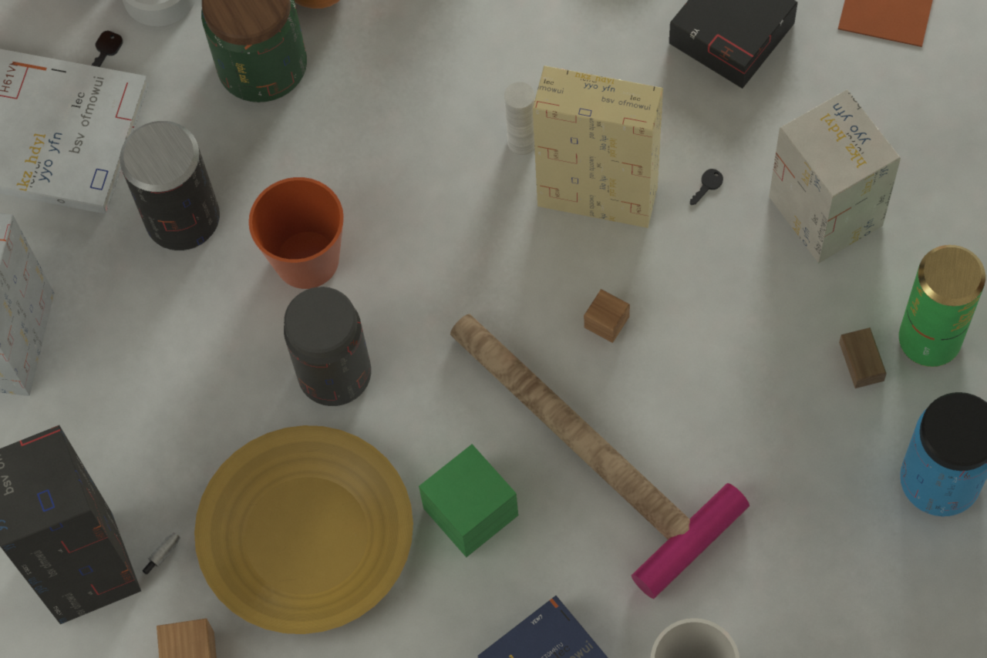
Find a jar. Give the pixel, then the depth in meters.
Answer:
[327,346], 1.813 meters

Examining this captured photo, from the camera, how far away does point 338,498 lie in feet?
6.176

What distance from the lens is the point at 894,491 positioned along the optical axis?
187.0 cm

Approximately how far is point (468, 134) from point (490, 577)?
0.408 m

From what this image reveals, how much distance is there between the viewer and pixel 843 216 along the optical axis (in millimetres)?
1888

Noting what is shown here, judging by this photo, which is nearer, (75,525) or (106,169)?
(75,525)

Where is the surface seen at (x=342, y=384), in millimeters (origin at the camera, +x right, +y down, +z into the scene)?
(-124, 45, 1874)

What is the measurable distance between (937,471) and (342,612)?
0.483m

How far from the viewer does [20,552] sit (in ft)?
5.541

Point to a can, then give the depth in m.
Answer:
(941, 305), 1.795 m

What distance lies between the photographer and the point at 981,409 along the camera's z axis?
176.7cm

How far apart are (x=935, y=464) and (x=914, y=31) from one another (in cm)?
45.9

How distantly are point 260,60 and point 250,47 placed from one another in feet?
0.065

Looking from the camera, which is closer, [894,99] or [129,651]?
[129,651]

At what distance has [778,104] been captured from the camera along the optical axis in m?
2.016

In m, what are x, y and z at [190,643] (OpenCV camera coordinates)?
(-0.239, 0.248, 1.801)

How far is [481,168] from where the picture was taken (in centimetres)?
200.3

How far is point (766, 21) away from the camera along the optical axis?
2006 millimetres
